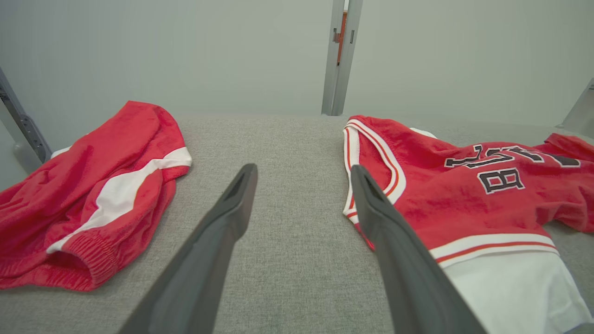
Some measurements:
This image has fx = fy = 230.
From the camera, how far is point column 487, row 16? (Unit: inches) 25.3 inches
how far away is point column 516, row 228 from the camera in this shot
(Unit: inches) 8.1 inches
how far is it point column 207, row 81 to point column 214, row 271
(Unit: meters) 0.729 meters
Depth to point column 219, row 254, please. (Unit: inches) 2.7 inches
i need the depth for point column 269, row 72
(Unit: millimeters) 694 millimeters
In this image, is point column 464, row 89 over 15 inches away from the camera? yes
